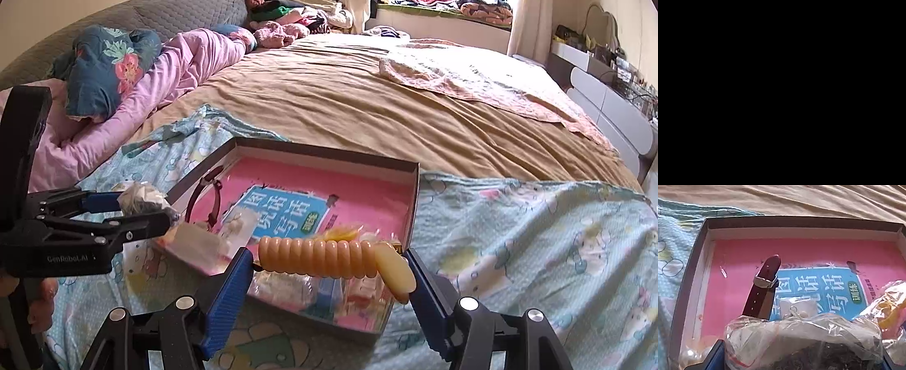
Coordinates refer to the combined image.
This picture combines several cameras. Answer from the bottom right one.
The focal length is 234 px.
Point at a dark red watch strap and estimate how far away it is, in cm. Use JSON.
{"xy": [759, 291], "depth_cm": 18.6}
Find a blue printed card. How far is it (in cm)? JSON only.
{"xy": [816, 288], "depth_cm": 27.3}
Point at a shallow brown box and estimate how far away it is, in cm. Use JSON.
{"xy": [805, 222], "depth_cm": 32.0}
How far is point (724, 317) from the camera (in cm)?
23.9
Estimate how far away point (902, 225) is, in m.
0.335
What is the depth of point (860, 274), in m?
0.300
